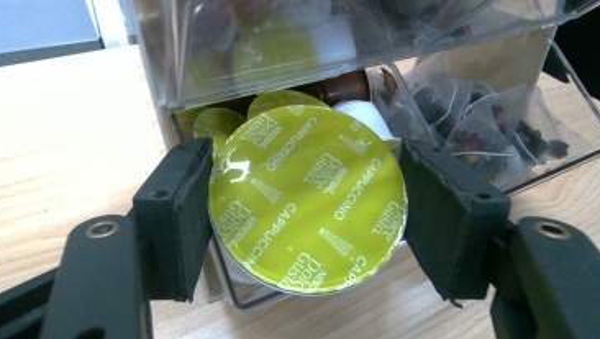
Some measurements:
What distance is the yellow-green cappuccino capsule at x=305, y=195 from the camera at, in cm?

8.4 centimetres

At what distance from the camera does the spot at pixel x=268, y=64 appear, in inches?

5.8 inches

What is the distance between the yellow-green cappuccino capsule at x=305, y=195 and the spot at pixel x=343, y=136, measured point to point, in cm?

2.0 centimetres

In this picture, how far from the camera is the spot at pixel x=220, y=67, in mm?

135 millimetres

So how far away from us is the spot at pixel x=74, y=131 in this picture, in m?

0.315 metres

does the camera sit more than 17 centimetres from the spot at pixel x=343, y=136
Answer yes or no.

no

